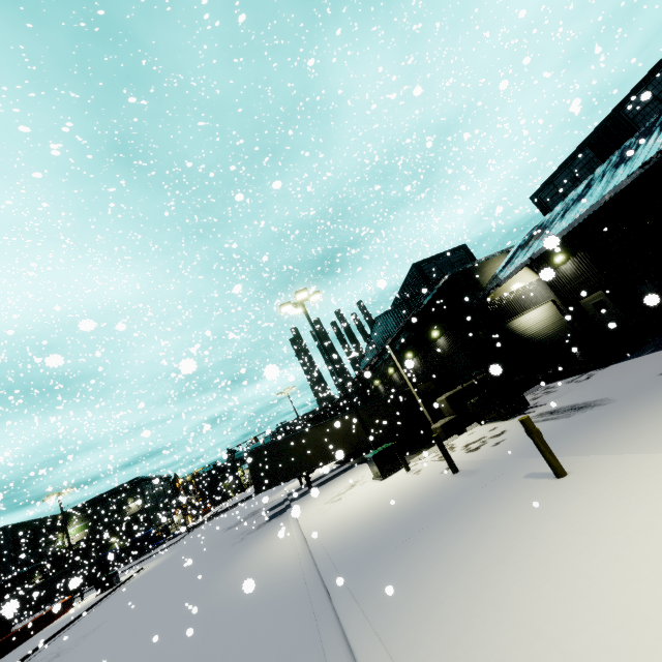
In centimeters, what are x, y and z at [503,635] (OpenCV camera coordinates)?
(176, 311, 338)

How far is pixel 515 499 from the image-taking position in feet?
20.2

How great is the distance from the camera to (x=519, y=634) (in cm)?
330

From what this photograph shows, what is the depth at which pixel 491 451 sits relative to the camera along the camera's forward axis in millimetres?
10500

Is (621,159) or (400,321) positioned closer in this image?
(621,159)

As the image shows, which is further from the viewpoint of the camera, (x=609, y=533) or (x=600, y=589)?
(x=609, y=533)

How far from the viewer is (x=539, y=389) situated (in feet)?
54.7

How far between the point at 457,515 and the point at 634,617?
13.4ft

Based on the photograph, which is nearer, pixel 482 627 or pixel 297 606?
pixel 482 627

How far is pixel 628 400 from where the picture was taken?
28.3 ft

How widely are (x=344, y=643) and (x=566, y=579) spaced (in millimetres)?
3320

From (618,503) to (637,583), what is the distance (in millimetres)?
1673

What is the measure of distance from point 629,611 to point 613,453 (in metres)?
4.27

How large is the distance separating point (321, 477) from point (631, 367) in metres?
23.0

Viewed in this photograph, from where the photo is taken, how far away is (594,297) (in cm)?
1927

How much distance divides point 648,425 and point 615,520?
377cm

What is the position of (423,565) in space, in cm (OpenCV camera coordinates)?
(155, 392, 554)

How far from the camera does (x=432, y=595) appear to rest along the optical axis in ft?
15.2

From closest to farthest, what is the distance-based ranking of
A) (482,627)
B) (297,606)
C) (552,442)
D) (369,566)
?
(482,627) < (369,566) < (297,606) < (552,442)

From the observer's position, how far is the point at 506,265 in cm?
1930

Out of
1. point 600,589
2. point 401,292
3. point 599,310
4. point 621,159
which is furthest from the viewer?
point 401,292

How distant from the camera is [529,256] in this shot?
15477mm

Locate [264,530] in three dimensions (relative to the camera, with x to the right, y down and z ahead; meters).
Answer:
(-3.82, 11.39, 18.94)
